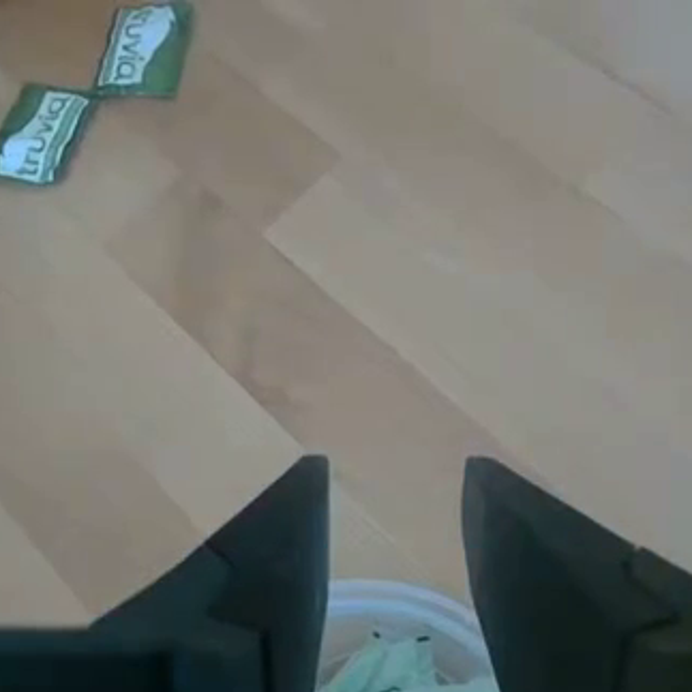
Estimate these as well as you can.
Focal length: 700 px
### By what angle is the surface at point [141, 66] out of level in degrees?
5

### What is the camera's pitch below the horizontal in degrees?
67

